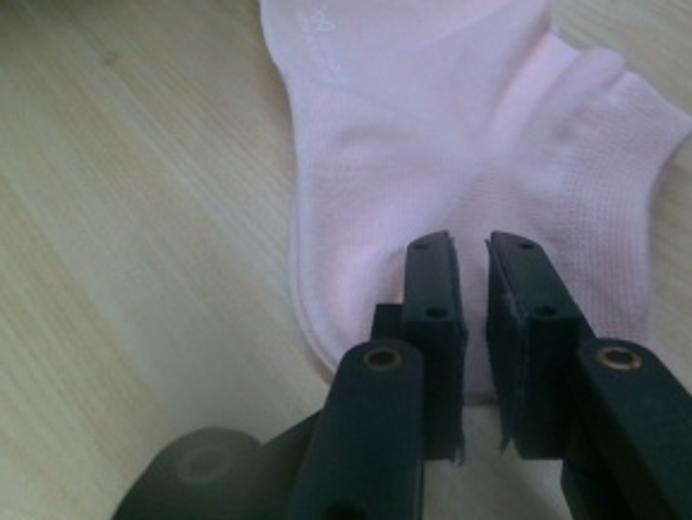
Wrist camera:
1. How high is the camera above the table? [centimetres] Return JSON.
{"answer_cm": 11.0}
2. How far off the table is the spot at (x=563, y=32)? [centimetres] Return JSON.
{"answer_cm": 0.0}
